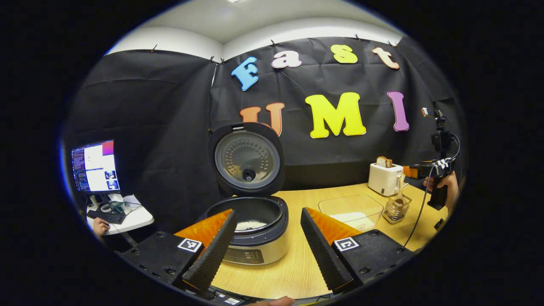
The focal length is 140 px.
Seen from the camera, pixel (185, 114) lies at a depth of 80.3 centimeters.
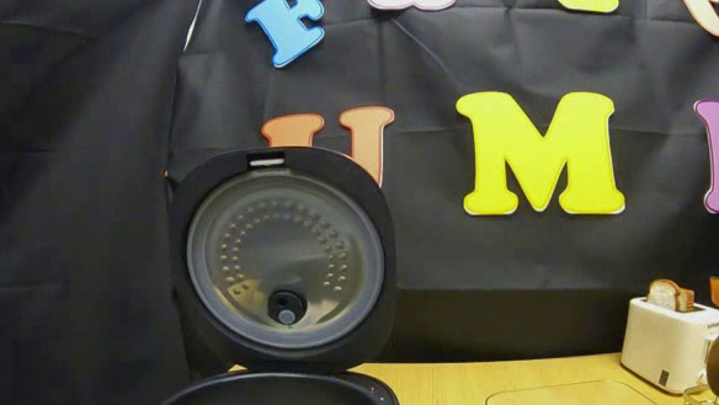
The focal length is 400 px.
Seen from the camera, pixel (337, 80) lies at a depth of 91.0 centimeters.
